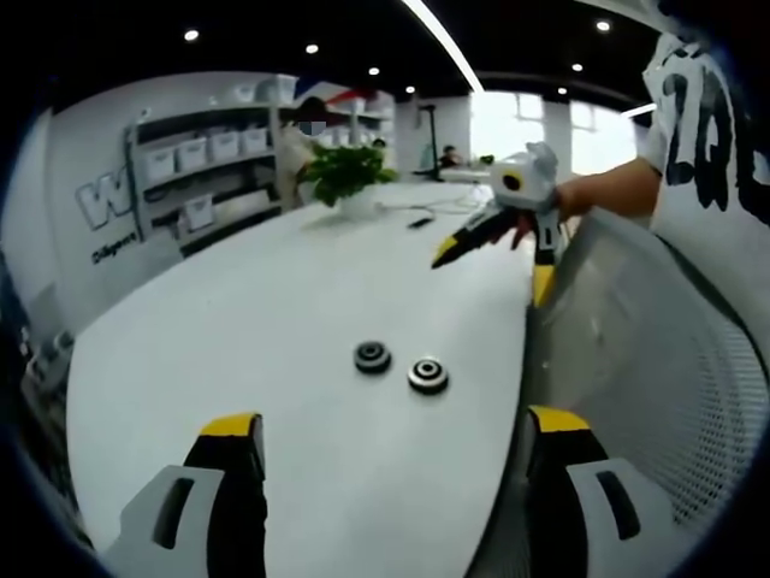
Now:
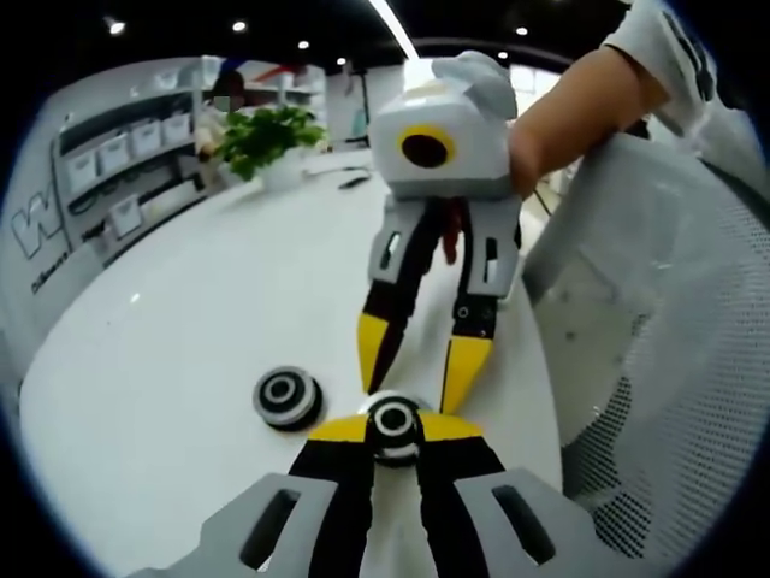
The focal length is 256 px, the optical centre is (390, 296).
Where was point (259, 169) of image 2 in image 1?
[340, 198]
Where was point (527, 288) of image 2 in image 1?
[532, 319]
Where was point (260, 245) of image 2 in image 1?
[347, 266]
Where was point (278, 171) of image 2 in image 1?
[356, 201]
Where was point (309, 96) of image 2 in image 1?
[379, 122]
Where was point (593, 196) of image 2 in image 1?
[580, 257]
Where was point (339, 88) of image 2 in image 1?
[408, 117]
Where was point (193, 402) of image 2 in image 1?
[303, 357]
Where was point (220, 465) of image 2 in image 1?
[322, 389]
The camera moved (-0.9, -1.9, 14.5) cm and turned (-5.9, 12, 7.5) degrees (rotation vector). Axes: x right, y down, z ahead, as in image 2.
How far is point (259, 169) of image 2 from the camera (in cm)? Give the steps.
Match in image 1: (340, 198)
Lens distortion: too large to triangulate
Estimated depth: about 65.0 cm
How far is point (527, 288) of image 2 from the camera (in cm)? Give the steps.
Match in image 1: (532, 319)
Lens distortion: too large to triangulate
Estimated depth: about 26.1 cm
